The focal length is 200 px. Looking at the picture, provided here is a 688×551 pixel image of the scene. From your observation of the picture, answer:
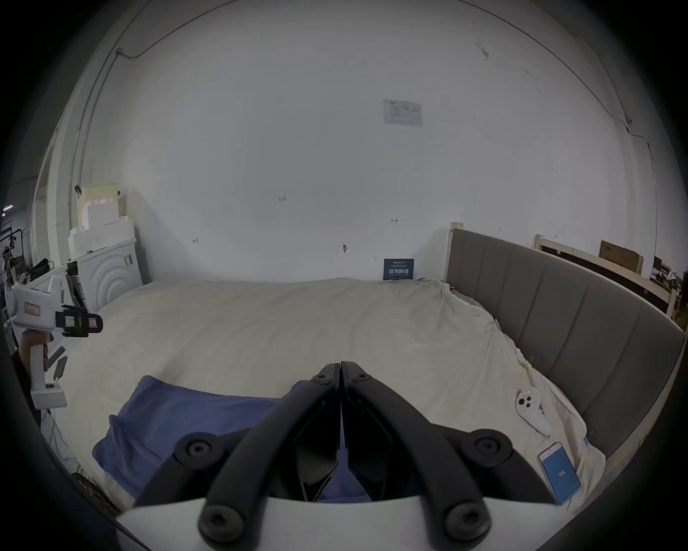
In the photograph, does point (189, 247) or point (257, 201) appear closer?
point (257, 201)

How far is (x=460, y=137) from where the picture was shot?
0.888 m

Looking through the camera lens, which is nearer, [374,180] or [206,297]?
[206,297]

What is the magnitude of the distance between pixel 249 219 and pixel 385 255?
805 millimetres

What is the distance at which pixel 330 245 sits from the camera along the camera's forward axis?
1.109m

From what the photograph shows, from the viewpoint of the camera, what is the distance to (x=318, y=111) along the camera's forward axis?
2.855ft

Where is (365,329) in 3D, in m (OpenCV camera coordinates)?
(0.068, 0.173, 0.647)

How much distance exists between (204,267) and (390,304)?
1.183 metres

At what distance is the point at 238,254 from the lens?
112.5 cm

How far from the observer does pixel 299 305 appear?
2.684ft

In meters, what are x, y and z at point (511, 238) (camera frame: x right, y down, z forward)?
(1.139, -0.254, 1.065)

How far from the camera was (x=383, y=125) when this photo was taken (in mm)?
895

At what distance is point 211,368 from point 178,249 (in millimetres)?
1143

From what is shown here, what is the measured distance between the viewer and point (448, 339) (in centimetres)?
55.3

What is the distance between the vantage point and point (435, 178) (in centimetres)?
98.0

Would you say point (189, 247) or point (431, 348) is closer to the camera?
point (431, 348)

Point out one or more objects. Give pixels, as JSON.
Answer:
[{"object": "phone", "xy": [560, 474]}, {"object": "white controller", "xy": [533, 409]}, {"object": "grey headboard", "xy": [558, 308]}]

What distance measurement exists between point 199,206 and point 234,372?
1112 millimetres
